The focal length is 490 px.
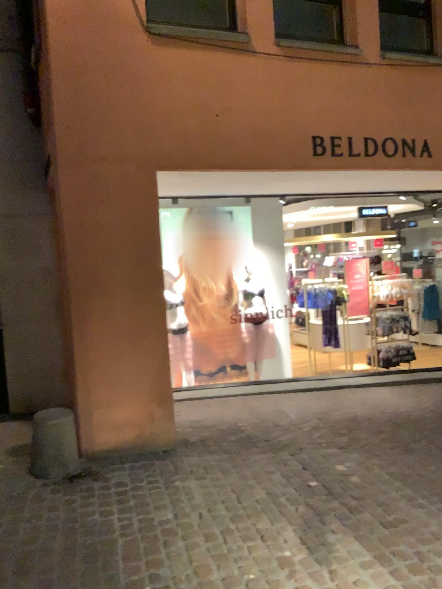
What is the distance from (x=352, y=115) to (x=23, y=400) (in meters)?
4.08

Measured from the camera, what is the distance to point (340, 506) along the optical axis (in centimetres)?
303

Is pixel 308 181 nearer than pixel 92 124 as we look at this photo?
No

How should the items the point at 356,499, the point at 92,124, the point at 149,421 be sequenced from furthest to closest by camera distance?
the point at 149,421
the point at 92,124
the point at 356,499

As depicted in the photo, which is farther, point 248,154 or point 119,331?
point 248,154

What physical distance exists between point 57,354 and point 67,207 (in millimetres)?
1773

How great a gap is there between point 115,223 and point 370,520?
263 centimetres

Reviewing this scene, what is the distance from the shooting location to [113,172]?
12.1ft

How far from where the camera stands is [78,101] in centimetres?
359

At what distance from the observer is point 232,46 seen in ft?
13.2

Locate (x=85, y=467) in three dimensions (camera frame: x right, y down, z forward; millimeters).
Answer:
(-950, 1262, 3471)

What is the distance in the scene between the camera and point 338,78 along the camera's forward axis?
442cm

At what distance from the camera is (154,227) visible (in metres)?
3.83

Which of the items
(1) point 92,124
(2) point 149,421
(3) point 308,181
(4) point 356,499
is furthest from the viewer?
(3) point 308,181

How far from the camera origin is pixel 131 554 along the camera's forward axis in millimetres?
2479

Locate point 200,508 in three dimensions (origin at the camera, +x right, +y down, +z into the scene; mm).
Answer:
(-118, 1318, 2943)

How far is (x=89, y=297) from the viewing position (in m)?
3.65

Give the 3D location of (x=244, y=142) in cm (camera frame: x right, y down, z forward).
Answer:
(20, -121, 409)

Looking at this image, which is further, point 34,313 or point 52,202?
point 34,313

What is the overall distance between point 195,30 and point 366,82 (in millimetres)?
1670

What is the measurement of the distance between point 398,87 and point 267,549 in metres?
4.12

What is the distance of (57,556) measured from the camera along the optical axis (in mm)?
2438

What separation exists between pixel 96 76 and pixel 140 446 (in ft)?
9.23
